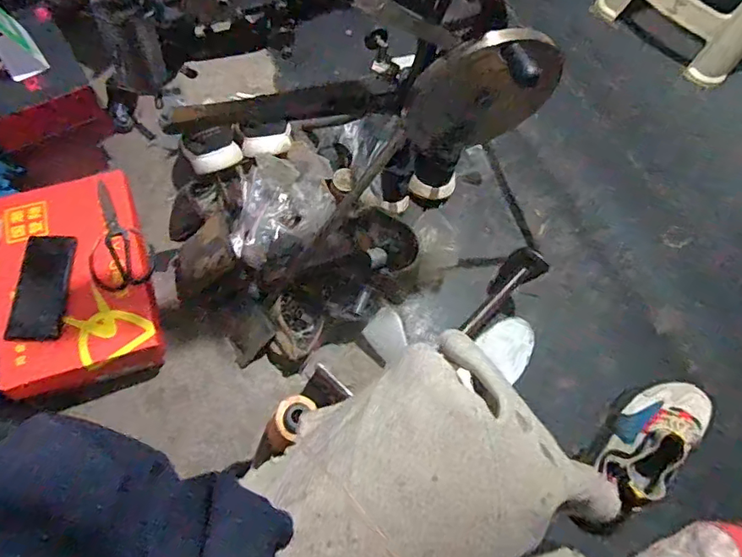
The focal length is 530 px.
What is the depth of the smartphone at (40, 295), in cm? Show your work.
Edge pixels: (55, 236), (31, 340)
Real size across the view ≈ 15.6 cm
Size in the image = √((55 - 31)² + (340 - 236)²) = 107 px
Distance from the camera = focal length · real size / size in the image = 530 · 15.6 / 107 = 77.3 cm
